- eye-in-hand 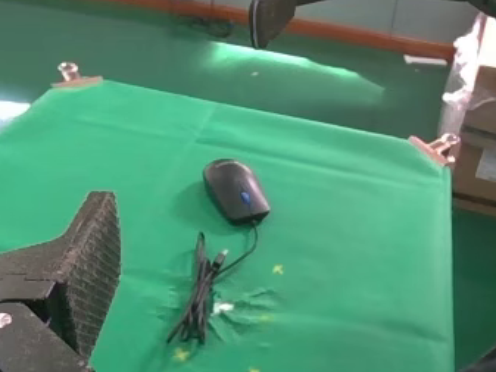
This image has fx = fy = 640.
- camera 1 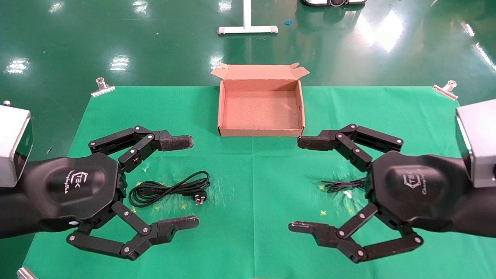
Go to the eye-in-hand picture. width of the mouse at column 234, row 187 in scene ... 2.3 inches
